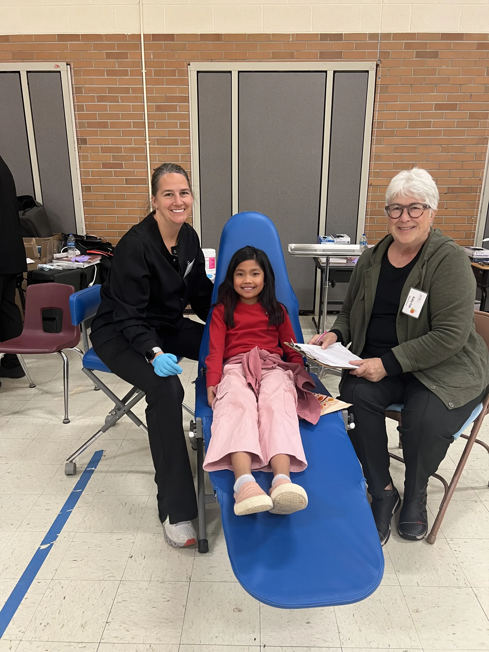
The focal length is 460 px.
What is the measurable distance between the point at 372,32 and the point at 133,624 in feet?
15.0

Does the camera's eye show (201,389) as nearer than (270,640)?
No

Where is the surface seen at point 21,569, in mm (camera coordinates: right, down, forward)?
(-794, 867, 1620)

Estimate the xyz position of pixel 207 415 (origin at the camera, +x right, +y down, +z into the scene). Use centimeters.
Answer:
(-14, 33, 170)

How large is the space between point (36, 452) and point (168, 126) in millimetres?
3145

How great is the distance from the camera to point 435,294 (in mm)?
1701

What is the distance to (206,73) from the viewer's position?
13.5ft

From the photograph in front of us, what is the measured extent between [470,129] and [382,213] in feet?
3.41

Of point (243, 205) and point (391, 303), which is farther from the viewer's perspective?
point (243, 205)

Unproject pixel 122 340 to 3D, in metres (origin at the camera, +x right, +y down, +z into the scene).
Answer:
(-0.53, 0.06, 1.96)

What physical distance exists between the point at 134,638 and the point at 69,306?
154 centimetres

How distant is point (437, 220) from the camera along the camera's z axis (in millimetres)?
4387

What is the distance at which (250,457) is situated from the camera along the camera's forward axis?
4.74 ft

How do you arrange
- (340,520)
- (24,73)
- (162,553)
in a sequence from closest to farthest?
(340,520)
(162,553)
(24,73)

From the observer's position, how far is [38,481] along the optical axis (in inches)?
82.7

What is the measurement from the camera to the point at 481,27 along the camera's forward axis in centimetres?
394

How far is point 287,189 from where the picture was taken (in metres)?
4.39

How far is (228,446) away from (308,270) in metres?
3.36

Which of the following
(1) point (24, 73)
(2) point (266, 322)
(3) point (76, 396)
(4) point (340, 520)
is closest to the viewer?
(4) point (340, 520)

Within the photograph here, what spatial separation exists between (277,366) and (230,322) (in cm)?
30

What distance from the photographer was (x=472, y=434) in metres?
1.77

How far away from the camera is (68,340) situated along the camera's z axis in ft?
8.79

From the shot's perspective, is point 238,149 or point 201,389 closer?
point 201,389
